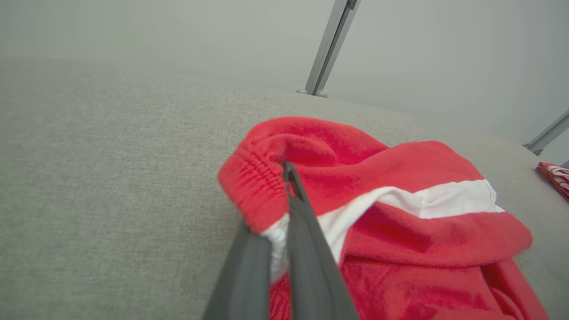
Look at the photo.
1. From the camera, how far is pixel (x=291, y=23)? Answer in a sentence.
In this image, the depth of pixel (x=291, y=23) is roughly 53.2 cm.
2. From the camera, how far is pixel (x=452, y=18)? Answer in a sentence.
In this image, the depth of pixel (x=452, y=18) is roughly 56.7 cm.
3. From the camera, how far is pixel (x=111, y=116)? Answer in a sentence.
In this image, the depth of pixel (x=111, y=116) is roughly 20.4 cm.
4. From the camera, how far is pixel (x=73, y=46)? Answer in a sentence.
In this image, the depth of pixel (x=73, y=46) is roughly 50.4 cm.
